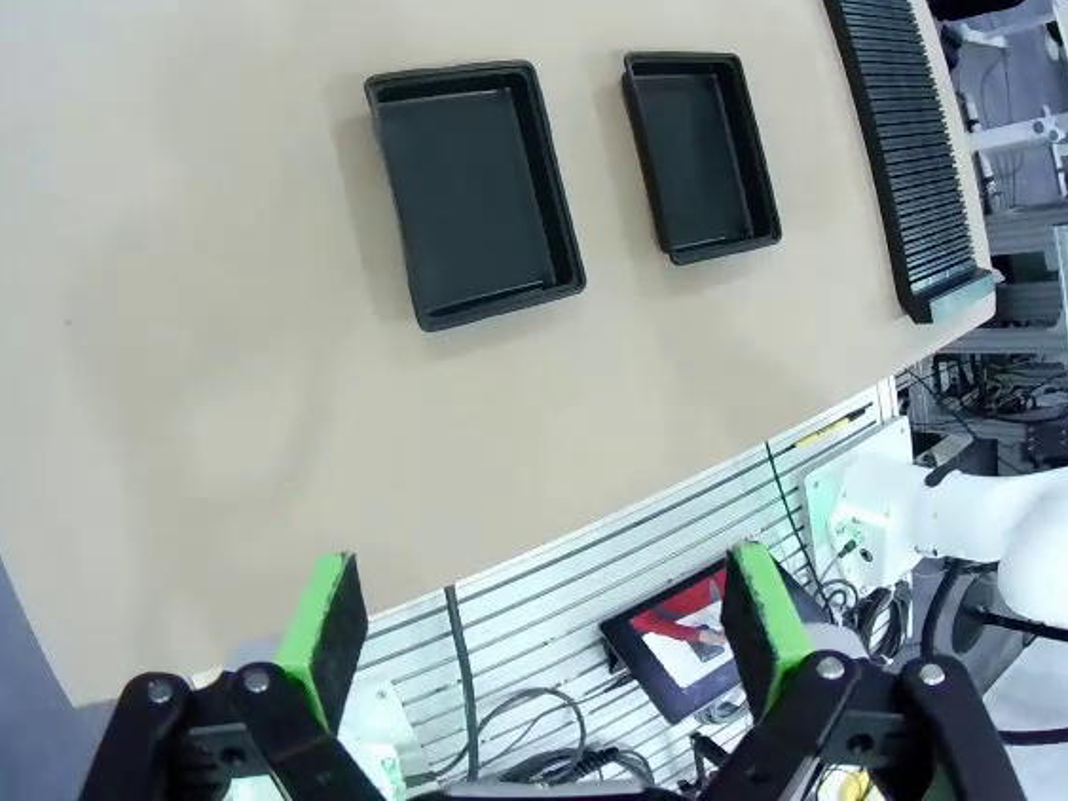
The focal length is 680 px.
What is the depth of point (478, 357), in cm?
52.7
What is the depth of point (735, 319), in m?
0.638
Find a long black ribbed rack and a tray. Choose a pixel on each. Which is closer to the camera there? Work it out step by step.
Long black ribbed rack: at (941, 279), depth ≈ 75.7 cm
Tray: at (463, 131), depth ≈ 51.5 cm
Comparison: 51.5 < 75.7
Closer: tray
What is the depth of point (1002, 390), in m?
1.986
